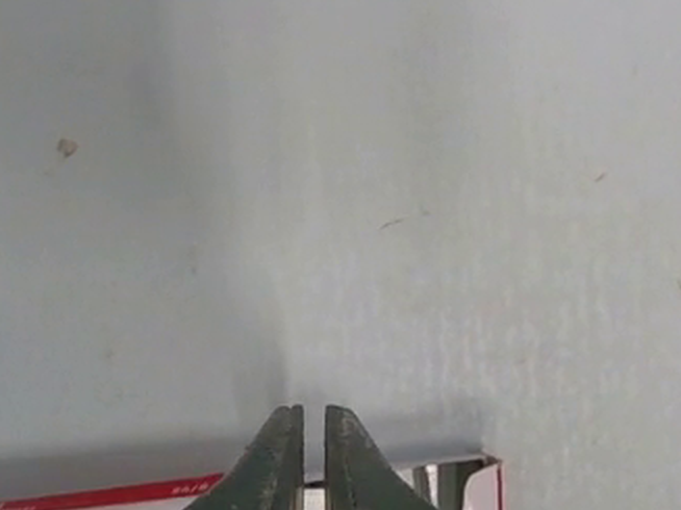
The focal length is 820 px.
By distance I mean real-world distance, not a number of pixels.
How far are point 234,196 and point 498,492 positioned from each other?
0.090 metres

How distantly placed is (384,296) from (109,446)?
0.071 metres

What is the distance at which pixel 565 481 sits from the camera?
18.8 cm

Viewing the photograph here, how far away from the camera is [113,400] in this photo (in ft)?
0.596

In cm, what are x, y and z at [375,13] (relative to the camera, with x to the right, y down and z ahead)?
(0.7, -5.1, 18.1)

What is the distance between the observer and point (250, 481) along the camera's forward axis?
0.338ft

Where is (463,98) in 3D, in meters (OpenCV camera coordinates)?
(0.027, -0.034, 0.183)

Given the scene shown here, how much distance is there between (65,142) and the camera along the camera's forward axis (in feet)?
0.586

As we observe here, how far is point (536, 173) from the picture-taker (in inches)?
7.26

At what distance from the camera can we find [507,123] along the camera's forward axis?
0.184 metres

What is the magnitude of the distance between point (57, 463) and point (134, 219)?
5.9 cm

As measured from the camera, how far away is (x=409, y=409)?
185 millimetres

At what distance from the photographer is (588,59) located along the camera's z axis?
0.184m

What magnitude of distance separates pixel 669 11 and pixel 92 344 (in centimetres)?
14.7

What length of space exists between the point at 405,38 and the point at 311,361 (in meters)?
0.074

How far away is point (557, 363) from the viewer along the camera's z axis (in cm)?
18.7

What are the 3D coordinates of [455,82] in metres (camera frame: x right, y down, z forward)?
(0.025, -0.037, 0.183)

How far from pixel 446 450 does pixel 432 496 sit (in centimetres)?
1.1
